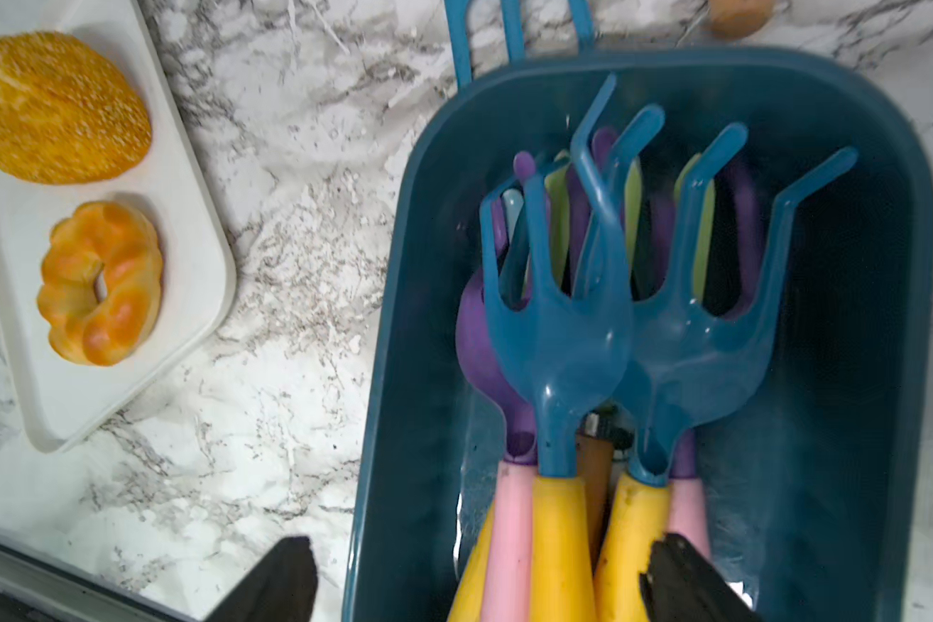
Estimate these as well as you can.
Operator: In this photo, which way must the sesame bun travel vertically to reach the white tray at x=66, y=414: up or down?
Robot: Down
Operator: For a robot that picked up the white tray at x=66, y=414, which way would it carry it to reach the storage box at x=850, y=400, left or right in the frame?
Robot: Right
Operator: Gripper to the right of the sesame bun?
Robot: Yes
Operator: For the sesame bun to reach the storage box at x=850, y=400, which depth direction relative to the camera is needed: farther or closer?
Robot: Closer
